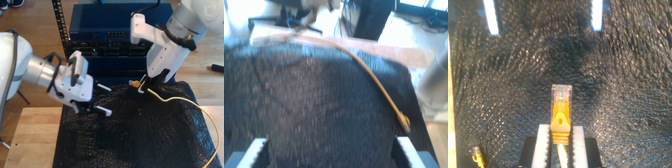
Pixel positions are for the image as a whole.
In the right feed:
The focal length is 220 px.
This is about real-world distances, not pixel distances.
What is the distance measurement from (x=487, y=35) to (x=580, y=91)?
20.0 centimetres

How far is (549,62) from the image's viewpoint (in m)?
0.398

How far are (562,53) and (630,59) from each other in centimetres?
12.4

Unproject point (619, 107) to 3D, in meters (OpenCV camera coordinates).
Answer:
(0.109, 0.044, 0.398)

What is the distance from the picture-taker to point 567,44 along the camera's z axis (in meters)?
0.395

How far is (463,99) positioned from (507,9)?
0.610 ft

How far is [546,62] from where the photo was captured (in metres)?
0.398

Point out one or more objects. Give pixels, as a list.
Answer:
- clear plastic plug [561, 94]

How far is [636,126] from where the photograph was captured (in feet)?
1.307

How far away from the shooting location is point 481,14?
400mm

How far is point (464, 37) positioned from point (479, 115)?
0.148 meters

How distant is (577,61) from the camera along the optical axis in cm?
39.6

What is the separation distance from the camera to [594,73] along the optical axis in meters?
0.396

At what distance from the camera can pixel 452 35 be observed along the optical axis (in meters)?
0.403

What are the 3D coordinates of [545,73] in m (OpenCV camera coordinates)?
(-0.028, -0.020, 0.399)
